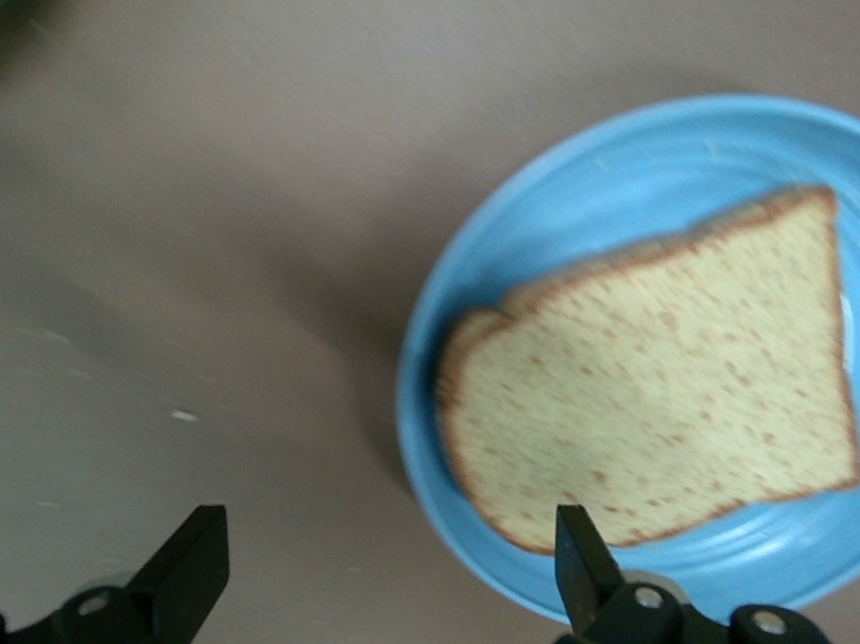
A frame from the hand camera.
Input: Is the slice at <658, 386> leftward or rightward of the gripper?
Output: right
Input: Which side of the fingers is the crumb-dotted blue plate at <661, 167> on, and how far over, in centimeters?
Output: 8.6 to the right
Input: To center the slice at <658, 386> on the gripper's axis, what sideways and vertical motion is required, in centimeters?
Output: 8.9 to the right; 3.2 up
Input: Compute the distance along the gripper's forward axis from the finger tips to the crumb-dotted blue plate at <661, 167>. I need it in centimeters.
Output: 2.6
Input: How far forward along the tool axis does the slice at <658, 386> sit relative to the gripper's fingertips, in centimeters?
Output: 2.8
